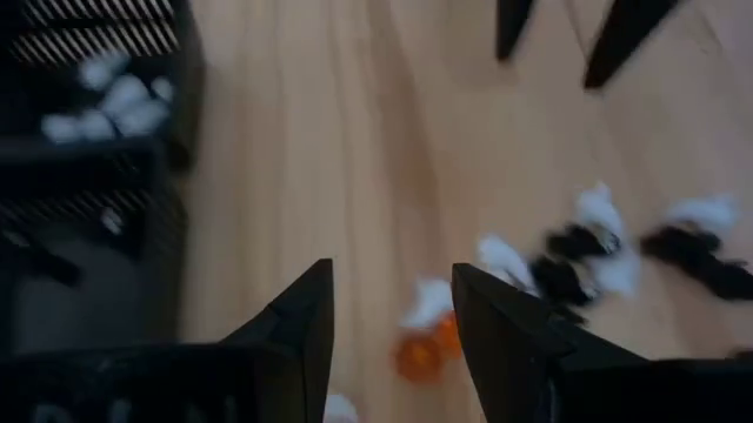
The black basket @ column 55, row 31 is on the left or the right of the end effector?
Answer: Left
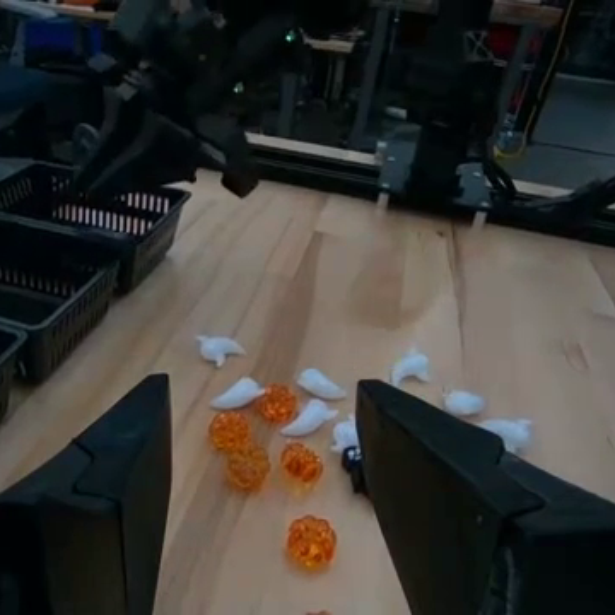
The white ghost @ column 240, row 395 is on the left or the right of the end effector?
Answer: Left
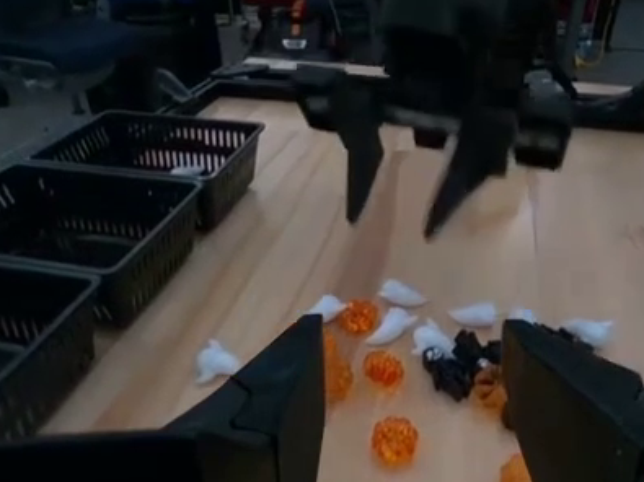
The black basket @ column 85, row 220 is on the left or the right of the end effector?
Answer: Left
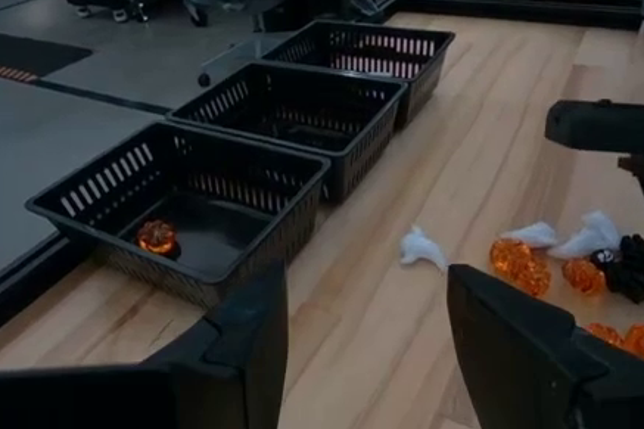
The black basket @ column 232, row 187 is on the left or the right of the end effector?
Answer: Left
